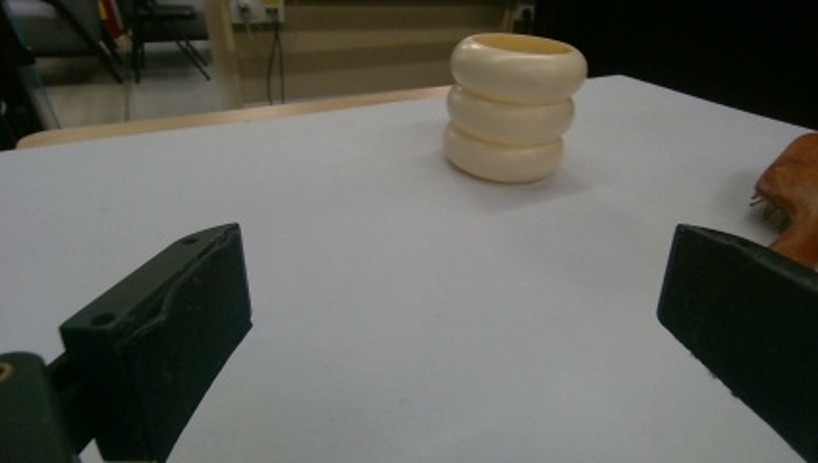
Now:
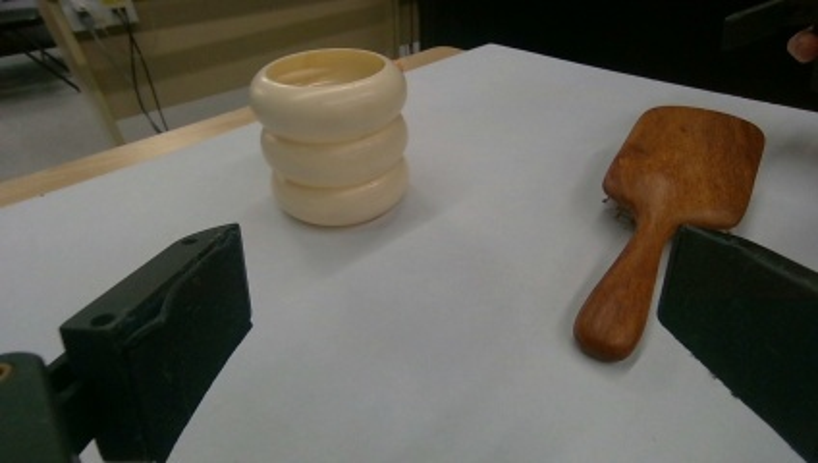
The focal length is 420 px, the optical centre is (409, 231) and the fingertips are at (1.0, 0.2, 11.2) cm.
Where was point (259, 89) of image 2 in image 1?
[464, 50]
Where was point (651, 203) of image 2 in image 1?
[811, 202]
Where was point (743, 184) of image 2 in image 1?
out of view
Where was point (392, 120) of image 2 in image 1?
[566, 98]
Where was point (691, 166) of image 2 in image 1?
out of view
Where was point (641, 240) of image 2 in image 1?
[800, 230]
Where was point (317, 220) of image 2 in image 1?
[480, 172]
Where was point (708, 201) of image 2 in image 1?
out of view
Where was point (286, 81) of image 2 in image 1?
[489, 45]
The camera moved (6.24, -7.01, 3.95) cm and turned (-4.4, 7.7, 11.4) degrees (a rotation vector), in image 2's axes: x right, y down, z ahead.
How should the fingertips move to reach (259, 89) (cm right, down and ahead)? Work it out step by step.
In image 1: (464, 50)
Lens distortion: small
Corrected for the turn = (464, 50) rotated by (4.4, -7.7, -11.4) degrees = (367, 9)
Disparity in x = 367 - 259 = 108 px
Pixels from centre = 367 - 409 = -42 px
Depth = (focal length * move right - pixels from centre * move ahead) / disparity = (420 * 6.24 - (-42) * 3.95) / 108 = (2620.8 - (-165.9)) / 108 = 2786.7 / 108 = 25.8 cm
Right of the camera = (x - centre x) * depth / focal length = (259 - 409) * 25.8 / 420 = -9.2 cm
Down from the camera = (y - centre y) * depth / focal length = (89 - 231) * 25.8 / 420 = -8.7 cm
From the fingertips = (right, down, depth) - fingertips = (-9.2, -8.7, 25.8) - (1.0, 0.2, 11.2) = (-10.2, -8.9, 14.6) cm
Between the fingers? no
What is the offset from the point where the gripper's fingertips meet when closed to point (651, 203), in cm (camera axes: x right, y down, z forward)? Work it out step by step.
In image 1: (811, 202)
Lens distortion: small
Corrected for the turn = (811, 202) rotated by (4.4, -7.7, -11.4) degrees = (705, 108)
Disparity in y = 108 - 203 = -95 px
Pixels from centre = 108 - 231 = -123 px
Depth = (focal length * move down - pixels from centre * move ahead) / disparity = (420 * (-7.01) - (-123) * 3.95) / (-95) = (-2944.2 - (-485.85)) / (-95) = -2458.35 / (-95) = 25.9 cm
Right of the camera ≈ 15.1 cm
Down from the camera ≈ -1.8 cm
From the fingertips = (right, down, depth) - fingertips = (15.1, -1.8, 25.9) - (1.0, 0.2, 11.2) = (14.1, -2.0, 14.7) cm
Between the fingers? no
